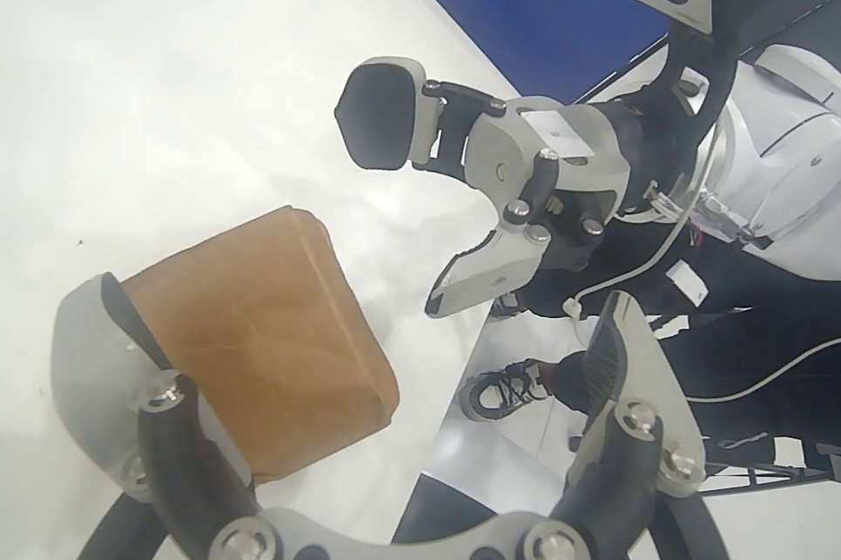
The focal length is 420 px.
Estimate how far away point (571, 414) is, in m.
1.38
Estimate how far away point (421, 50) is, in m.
0.42
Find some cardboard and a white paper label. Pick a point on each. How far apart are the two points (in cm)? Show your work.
Cardboard: at (257, 311), depth ≈ 13.6 cm
White paper label: at (681, 273), depth ≈ 21.6 cm
Gap in the image plane ≈ 19.5 cm
Depth gap = 21.6 - 13.6 = 8.0 cm
Distance = √(gap in the image plane² + depth gap²) = √(19.5² + 8.0²) = 21.1 cm
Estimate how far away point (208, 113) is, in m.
0.27
